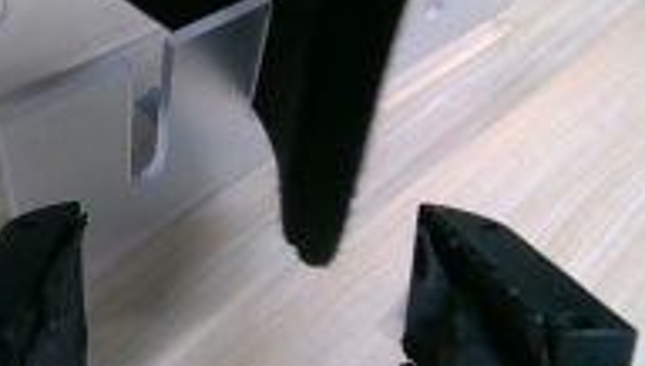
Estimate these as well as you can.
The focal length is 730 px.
Prompt: How far is the surface at <552, 88> from me, looking through this camera?
Response: 28.1 cm

Prompt: is the surface at <495, 95> nearer to camera compared to the surface at <532, 320>
True or false?
Response: False

Prompt: So how much further back is the surface at <552, 230> than the surface at <569, 280>, then?
Response: 14.8 cm

Prompt: Would you say the surface at <586, 209> or the surface at <263, 58> is farther from the camera?
Response: The surface at <586, 209>

Prompt: Distance between the surface at <586, 209> and the surface at <552, 230> please
Response: 1.7 cm

